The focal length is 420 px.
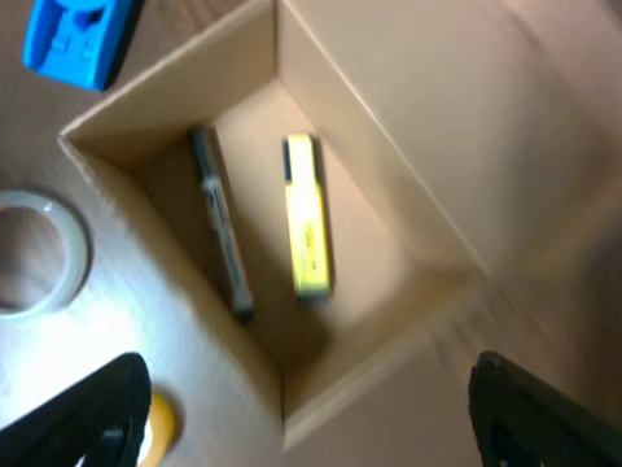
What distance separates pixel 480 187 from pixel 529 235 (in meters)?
0.037

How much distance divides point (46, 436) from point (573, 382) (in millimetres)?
366

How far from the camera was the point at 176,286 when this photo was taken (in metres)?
0.218

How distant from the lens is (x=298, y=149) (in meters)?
0.296

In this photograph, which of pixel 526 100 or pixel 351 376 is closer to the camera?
pixel 351 376

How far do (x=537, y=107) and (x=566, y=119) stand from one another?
0.020 m

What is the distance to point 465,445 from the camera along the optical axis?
0.315m

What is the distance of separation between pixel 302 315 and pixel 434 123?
16.2 centimetres

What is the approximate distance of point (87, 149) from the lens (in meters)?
0.232

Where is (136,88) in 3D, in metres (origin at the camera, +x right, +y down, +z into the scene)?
(-0.089, -0.074, 0.213)

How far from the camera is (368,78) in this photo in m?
0.222

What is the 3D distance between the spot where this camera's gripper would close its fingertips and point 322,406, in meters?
0.124

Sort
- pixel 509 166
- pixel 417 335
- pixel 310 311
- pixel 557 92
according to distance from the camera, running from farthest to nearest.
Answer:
pixel 310 311
pixel 557 92
pixel 509 166
pixel 417 335

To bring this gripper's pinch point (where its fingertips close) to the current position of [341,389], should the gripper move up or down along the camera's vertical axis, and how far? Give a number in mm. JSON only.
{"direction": "down", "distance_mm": 44}

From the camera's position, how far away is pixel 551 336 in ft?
1.060

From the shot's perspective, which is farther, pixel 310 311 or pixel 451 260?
pixel 310 311

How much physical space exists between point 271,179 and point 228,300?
0.307 feet

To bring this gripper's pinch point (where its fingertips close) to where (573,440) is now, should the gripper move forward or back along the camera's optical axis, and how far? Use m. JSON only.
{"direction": "back", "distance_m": 0.034}

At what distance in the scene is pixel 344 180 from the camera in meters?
0.315

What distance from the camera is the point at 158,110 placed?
247 millimetres

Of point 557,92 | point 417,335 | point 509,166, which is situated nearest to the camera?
point 417,335

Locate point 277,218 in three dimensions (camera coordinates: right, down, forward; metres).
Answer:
(-0.024, -0.011, 0.311)

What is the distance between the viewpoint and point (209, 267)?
12.11 inches

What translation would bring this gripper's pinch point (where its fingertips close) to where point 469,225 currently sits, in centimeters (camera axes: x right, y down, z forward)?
(8.4, -3.9, 12.6)

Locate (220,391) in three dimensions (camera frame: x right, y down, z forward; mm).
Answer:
(-65, 114, 304)

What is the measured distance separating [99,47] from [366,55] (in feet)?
0.622
